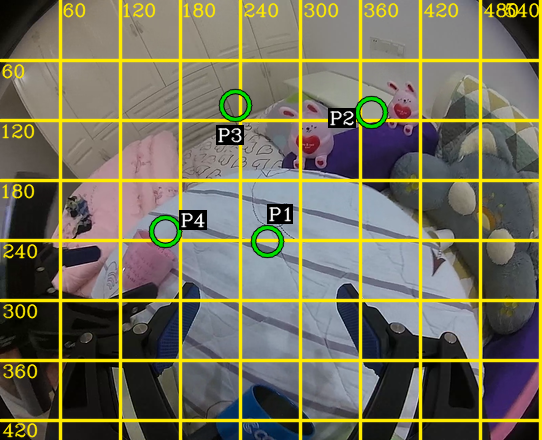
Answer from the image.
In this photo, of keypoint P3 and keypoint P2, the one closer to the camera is keypoint P2.
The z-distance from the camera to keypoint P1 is 9 inches.
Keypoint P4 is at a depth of 11 inches.
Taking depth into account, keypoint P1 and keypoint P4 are 6 inches apart.
